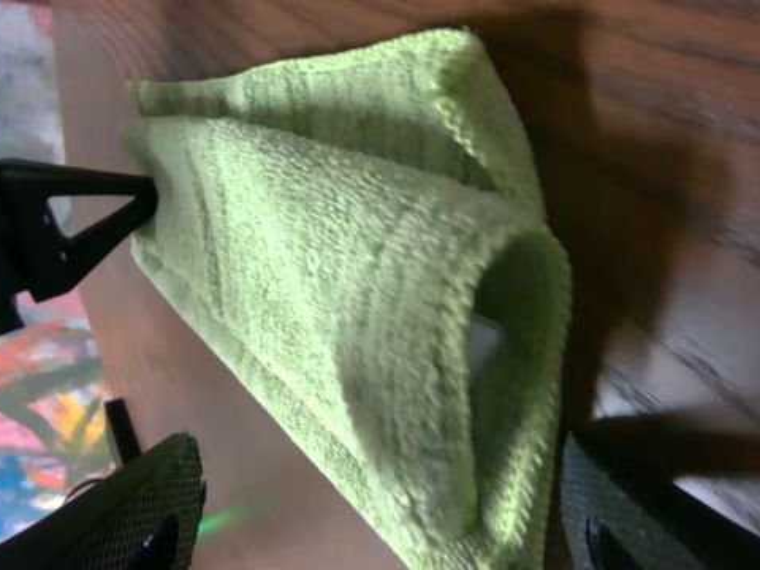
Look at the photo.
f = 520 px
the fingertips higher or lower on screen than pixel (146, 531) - higher
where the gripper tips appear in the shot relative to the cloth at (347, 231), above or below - below
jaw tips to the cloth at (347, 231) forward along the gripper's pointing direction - 0.022 meters
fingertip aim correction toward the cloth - 0.006 meters left; 0.039 meters up
